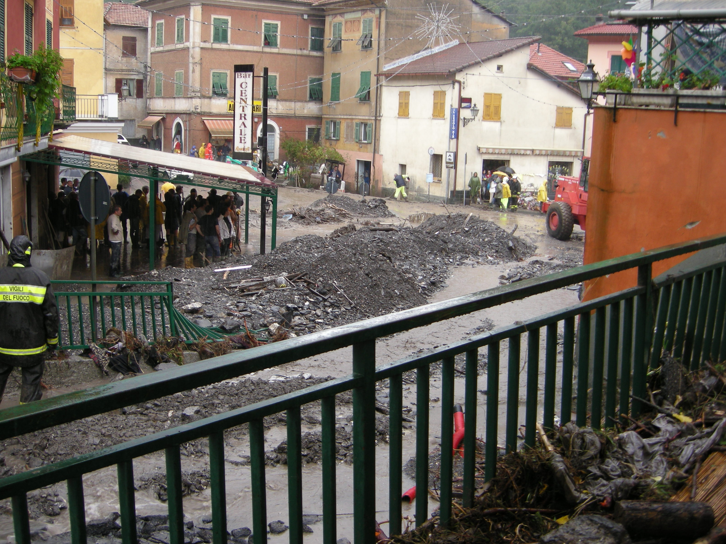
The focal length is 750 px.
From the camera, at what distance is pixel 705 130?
7470 mm

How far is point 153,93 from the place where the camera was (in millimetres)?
50231

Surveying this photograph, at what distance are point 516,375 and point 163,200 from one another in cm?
2187

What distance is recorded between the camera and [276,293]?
1414 centimetres

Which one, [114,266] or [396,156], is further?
[396,156]

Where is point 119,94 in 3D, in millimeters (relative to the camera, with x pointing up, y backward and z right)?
(12096, -51226, -16573)

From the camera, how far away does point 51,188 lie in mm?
22526

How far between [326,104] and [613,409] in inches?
1802

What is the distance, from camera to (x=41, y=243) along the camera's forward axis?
1978 centimetres

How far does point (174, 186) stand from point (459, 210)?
44.4ft

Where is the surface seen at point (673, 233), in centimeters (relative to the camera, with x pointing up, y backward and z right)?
(39, -767, 316)

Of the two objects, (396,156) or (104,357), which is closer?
(104,357)

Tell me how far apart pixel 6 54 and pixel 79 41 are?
1554 centimetres

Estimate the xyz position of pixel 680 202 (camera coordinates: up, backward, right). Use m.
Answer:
(0.71, -7.64, 3.22)

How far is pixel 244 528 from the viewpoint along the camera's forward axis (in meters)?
4.56

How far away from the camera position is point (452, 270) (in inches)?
768

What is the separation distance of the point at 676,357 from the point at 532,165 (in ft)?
119

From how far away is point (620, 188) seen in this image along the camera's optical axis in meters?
8.25

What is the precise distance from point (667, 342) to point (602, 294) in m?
5.22

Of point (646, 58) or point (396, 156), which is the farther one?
point (396, 156)

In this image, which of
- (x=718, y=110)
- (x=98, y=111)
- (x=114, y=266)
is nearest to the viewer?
(x=718, y=110)

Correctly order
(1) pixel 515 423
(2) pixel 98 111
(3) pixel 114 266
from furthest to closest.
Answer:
1. (2) pixel 98 111
2. (3) pixel 114 266
3. (1) pixel 515 423

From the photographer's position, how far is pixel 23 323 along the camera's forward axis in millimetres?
7630
